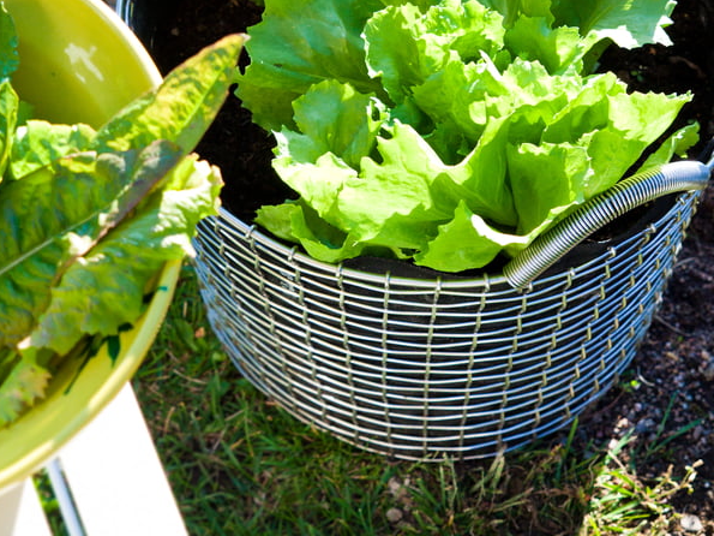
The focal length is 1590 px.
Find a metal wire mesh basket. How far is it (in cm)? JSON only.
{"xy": [439, 323], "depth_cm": 115.7}
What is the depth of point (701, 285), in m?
1.517
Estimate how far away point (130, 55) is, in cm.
98.9
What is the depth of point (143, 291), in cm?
91.0
